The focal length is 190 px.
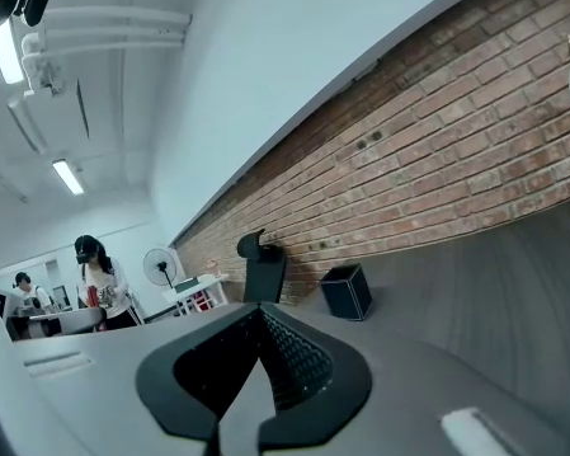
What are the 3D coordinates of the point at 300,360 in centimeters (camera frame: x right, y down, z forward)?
(0.7, 5.7, 7.5)

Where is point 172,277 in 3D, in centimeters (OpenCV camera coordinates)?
(-221.3, 102.7, 337.7)

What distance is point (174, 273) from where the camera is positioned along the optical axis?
3415 mm

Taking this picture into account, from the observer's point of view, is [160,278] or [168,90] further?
[160,278]

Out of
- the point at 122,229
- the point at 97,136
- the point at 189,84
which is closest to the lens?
the point at 189,84

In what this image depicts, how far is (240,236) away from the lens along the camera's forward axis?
1572mm

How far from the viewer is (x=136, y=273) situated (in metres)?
3.144

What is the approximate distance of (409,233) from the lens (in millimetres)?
678

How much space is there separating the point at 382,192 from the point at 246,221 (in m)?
0.996

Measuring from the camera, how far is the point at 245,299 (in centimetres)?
126.2

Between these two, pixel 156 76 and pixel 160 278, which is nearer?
pixel 156 76

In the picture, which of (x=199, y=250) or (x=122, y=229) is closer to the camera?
(x=199, y=250)

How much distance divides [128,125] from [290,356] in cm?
318.2

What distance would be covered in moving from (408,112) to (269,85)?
0.575 m

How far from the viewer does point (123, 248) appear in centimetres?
309.2

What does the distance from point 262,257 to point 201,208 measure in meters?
0.875

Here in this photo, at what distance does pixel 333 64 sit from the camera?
509 millimetres

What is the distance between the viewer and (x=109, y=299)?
1072 mm

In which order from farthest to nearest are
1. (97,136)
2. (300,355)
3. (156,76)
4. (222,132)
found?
(97,136) → (156,76) → (222,132) → (300,355)

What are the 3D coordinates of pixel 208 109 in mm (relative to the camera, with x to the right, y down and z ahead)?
(-508, -800, 1087)

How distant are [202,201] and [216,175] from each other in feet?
1.400

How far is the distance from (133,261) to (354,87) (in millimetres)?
4347

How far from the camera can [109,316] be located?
1058 mm
